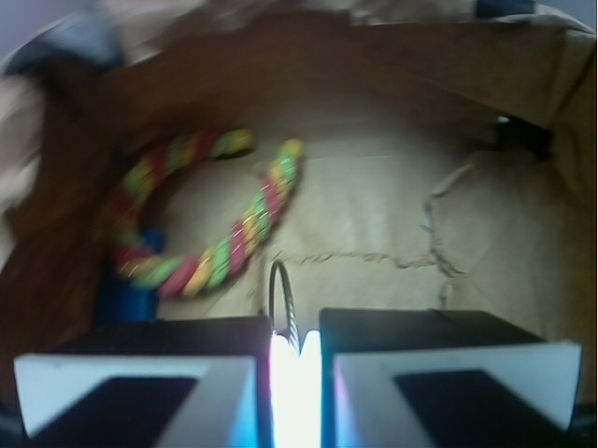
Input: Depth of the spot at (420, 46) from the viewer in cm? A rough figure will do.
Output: ~13 cm.
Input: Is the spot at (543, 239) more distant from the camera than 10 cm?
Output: Yes.
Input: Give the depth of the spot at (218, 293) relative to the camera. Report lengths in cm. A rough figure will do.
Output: ~17 cm.
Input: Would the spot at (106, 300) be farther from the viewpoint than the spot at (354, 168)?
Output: No.
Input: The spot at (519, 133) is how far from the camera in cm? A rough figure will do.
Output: ~17 cm.
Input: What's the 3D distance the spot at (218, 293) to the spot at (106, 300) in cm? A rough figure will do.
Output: ~6 cm.
